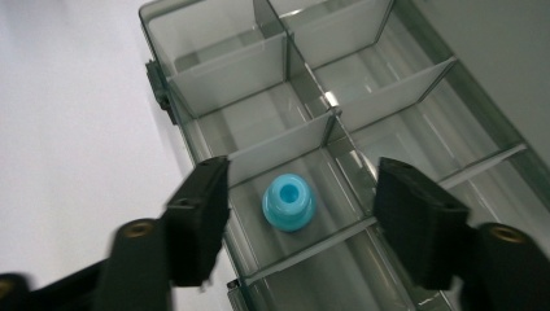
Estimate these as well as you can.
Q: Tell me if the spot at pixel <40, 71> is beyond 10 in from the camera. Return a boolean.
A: false
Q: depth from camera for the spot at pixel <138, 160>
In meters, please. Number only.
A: 0.165
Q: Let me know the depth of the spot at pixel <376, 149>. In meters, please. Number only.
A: 0.160
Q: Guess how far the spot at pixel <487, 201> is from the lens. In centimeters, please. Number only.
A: 14.8
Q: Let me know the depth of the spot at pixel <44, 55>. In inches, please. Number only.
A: 7.5
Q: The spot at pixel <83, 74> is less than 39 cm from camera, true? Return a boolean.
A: true
